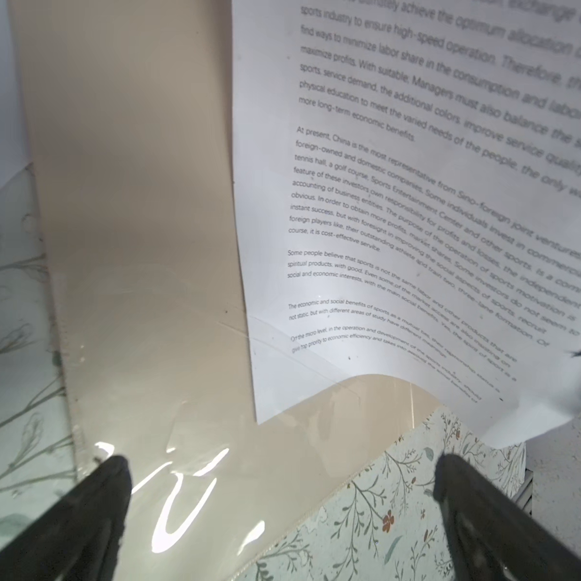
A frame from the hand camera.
Up or down relative to the camera picture to get the arm pointing at the sheet at pixel [491, 160]?
Up.
Which way to the sheet at pixel [491, 160] from the tool tip, left or right?
Right.
In this picture, how far from the camera is the sheet at pixel [491, 160]?
12.1 cm.
